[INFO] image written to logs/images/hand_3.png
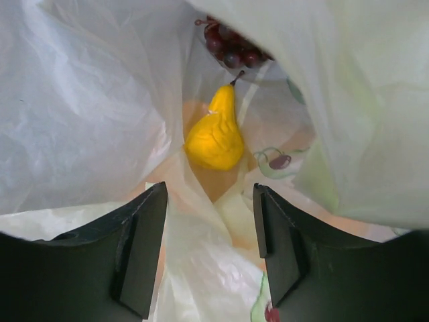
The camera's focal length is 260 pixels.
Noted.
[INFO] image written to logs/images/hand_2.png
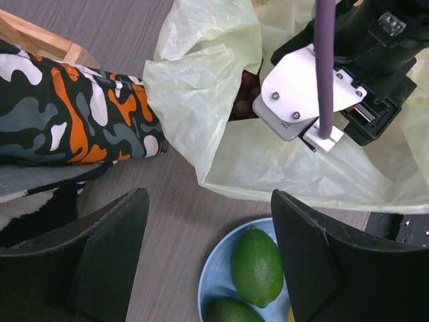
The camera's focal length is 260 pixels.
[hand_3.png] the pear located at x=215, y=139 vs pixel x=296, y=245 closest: pixel x=296, y=245
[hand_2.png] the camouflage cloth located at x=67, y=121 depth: 19.2 centimetres
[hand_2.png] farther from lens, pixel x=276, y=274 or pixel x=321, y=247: pixel x=276, y=274
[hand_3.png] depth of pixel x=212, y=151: 26.6 centimetres
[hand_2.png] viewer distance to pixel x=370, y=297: 6.0 centimetres
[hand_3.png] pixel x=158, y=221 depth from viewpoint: 13.2 centimetres
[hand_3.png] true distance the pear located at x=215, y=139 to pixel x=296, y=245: 19.2 centimetres
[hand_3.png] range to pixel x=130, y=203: 11.2 centimetres
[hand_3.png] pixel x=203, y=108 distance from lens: 30.9 centimetres
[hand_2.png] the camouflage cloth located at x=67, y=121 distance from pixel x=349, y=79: 21.7 centimetres
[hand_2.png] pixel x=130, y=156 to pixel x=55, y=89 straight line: 11.2 centimetres
